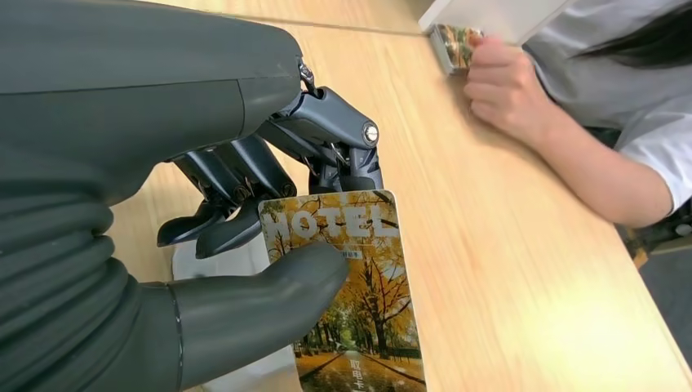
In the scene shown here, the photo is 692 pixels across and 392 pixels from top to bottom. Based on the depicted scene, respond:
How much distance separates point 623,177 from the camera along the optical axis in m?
0.470

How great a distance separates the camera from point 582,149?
1.482 ft

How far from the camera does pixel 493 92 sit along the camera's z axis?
415 millimetres
